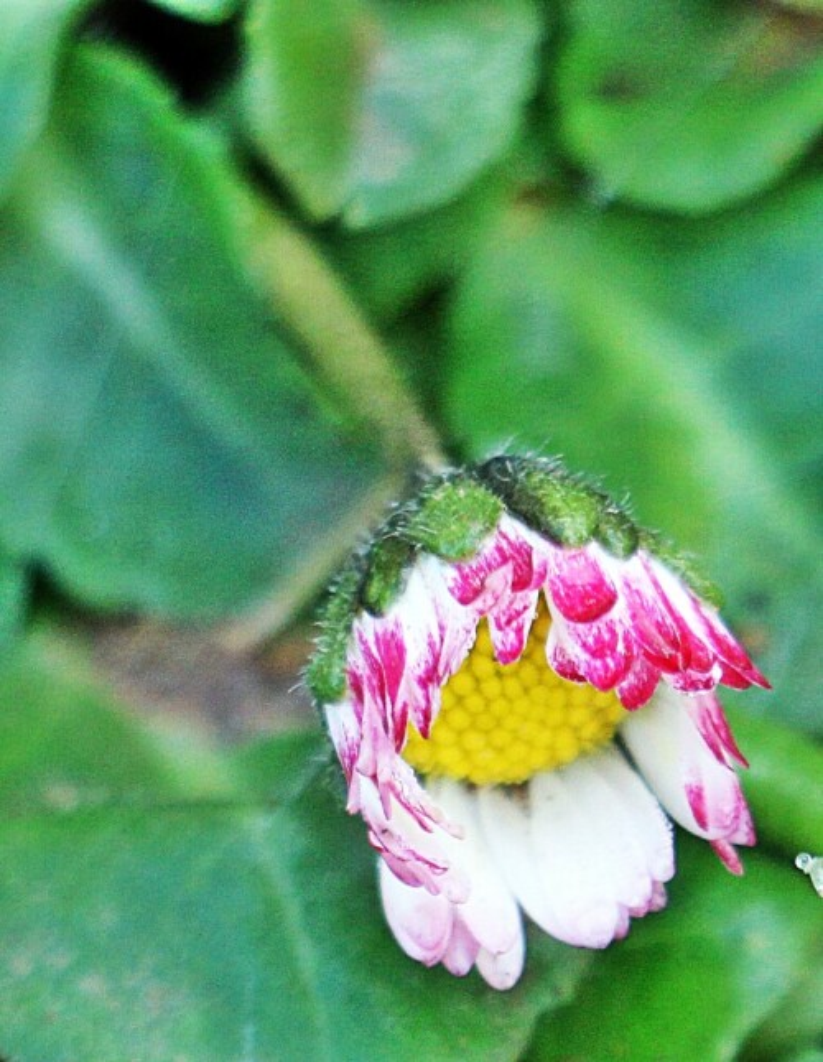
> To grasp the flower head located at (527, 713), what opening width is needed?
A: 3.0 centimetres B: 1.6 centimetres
B: 1.6 centimetres
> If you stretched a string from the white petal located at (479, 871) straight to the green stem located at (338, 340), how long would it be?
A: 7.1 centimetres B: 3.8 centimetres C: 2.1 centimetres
C: 2.1 centimetres
